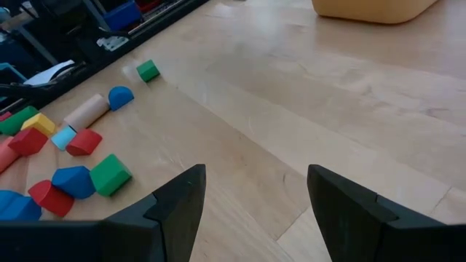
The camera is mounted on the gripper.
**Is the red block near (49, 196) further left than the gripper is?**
yep

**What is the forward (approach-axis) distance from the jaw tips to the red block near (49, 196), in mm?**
93 millimeters

